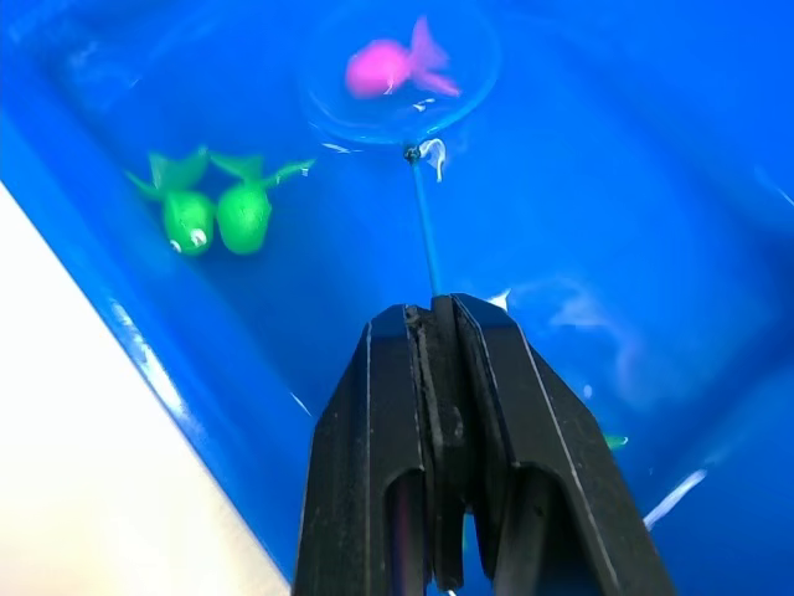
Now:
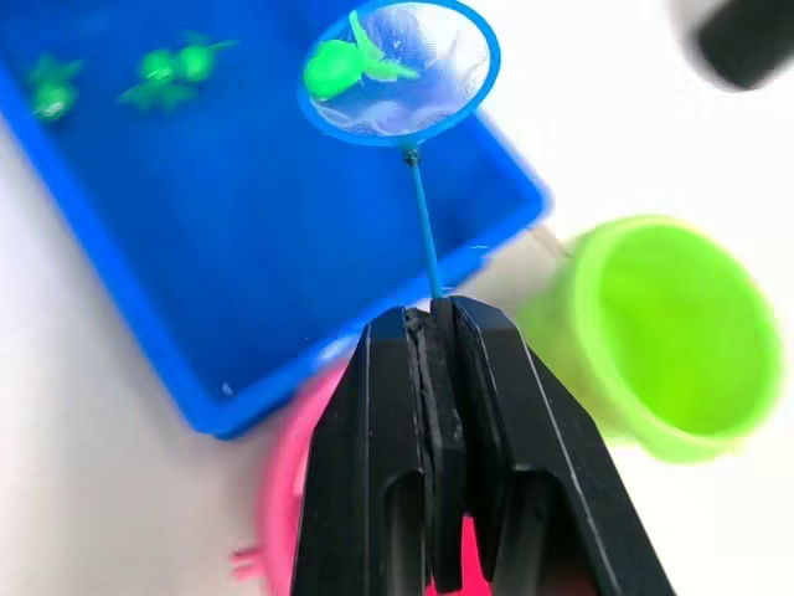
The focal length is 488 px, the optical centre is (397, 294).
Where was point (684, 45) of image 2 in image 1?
out of view
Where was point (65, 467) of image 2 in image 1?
out of view
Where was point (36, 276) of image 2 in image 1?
[89, 541]
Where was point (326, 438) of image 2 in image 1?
on the gripper
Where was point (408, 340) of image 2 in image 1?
on the gripper
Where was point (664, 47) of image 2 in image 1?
out of view
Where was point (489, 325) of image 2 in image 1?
on the gripper
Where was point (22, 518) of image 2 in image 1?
out of view
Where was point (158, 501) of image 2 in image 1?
out of view
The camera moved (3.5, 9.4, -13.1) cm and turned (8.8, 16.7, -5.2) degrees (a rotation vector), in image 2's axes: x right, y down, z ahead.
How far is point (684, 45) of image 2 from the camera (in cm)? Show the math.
Match in image 1: out of view, so can't triangulate
Depth by eye ~ 41.2 cm
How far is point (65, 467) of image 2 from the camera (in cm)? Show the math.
Match in image 1: out of view, so can't triangulate
Depth by eye ~ 21.5 cm
